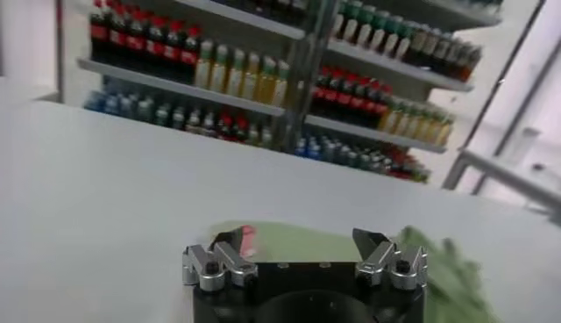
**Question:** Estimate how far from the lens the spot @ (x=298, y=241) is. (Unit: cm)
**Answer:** 36 cm.

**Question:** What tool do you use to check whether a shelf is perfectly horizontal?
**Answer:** A spirit level

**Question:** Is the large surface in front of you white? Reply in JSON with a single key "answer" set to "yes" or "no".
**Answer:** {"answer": "yes"}

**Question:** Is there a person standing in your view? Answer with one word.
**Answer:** No

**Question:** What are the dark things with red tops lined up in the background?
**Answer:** Bottles of dark drink

